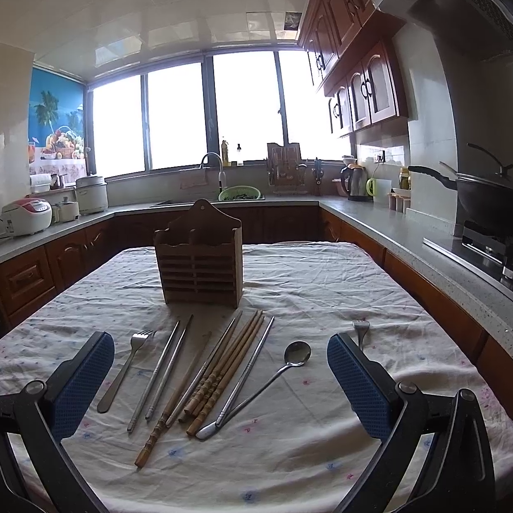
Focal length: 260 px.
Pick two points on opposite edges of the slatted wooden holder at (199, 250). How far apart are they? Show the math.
True size ≈ 19.0 cm
Edge pixels: (198, 200), (198, 301)
Apparent size = 301 - 200 = 101 px
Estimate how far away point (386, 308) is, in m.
0.371
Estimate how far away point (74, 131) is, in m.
2.034
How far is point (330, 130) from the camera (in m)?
1.822
